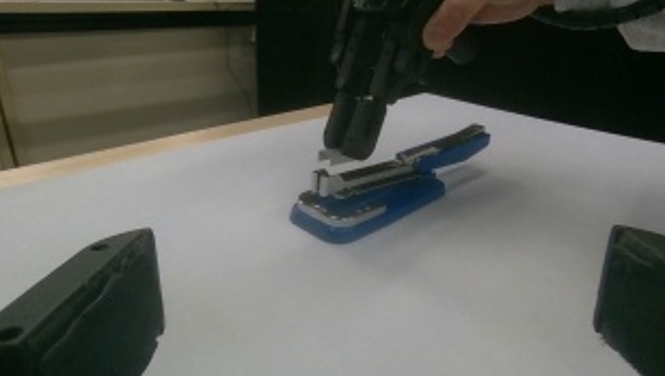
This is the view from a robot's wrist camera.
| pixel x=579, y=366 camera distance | 22.1 centimetres |
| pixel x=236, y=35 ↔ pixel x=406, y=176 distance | 163.9 centimetres |
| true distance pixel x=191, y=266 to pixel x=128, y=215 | 8.4 centimetres |
